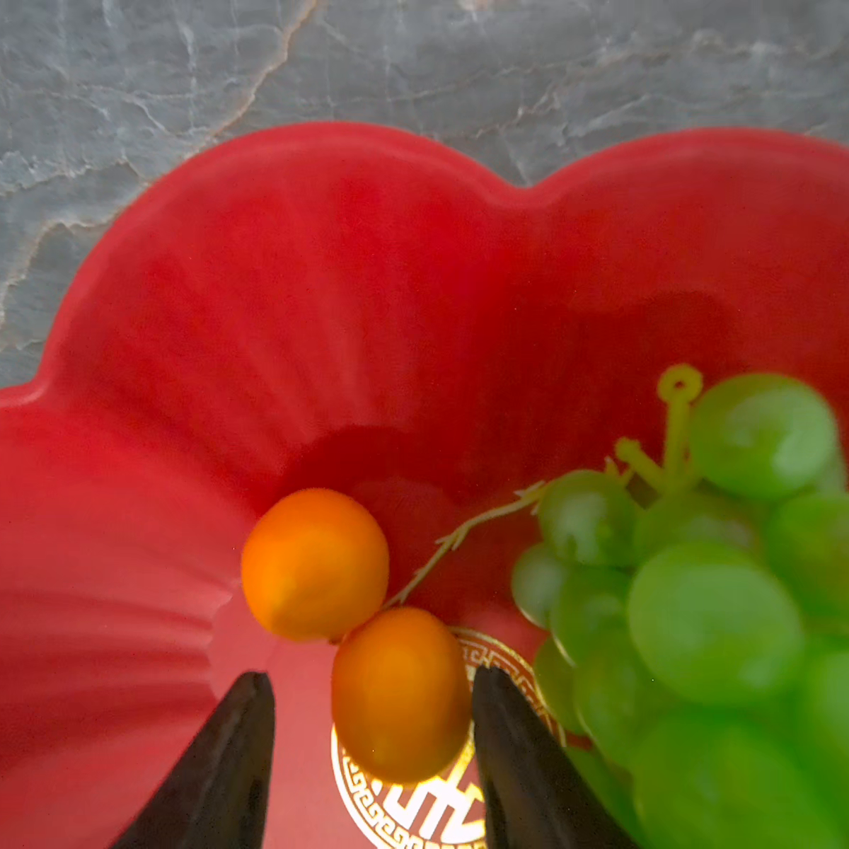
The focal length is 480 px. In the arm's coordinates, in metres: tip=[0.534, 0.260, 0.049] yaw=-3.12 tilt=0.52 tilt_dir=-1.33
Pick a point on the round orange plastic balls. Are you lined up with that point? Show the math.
Round orange plastic balls: pixel (315, 563)
Where the gripper would land: (368, 684)
Offset right in the picture: about -0.010 m
Offset up in the picture: about 0.024 m
Picture right, in the arm's axes = (cos(yaw), sin(yaw)) = (cos(-3.12), sin(-3.12)) = (-1.000, -0.022)
Picture up, in the arm's axes = (-sin(yaw), cos(yaw)) = (0.022, -1.000)
Move = offset right * picture right + offset up * picture up = -0.010 * (-1.000, -0.022) + 0.024 * (0.022, -1.000) = (0.011, -0.024) m
Goal = tip + move = (0.534, 0.260) + (0.011, -0.024) = (0.545, 0.236) m
Distance to move = sqrt(0.011^2 + (-0.024)^2) = 0.026 m
Lined up (within 0.02 m)? 0.026 >= 0.02, so no
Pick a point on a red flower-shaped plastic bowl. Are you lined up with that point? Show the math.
Red flower-shaped plastic bowl: pixel (147, 368)
Where the gripper would land: (368, 684)
Offset right in the picture: about -0.042 m
Offset up in the picture: about 0.061 m
Picture right, in the arm's axes = (cos(yaw), sin(yaw)) = (cos(-3.12), sin(-3.12)) = (-1.000, -0.022)
Picture up, in the arm's axes = (-sin(yaw), cos(yaw)) = (0.022, -1.000)
Move = offset right * picture right + offset up * picture up = -0.042 * (-1.000, -0.022) + 0.061 * (0.022, -1.000) = (0.043, -0.060) m
Goal = tip + move = (0.534, 0.260) + (0.043, -0.060) = (0.577, 0.200) m
Distance to move = sqrt(0.043^2 + (-0.060)^2) = 0.074 m
Lined up (within 0.02 m)? 0.074 >= 0.02, so no
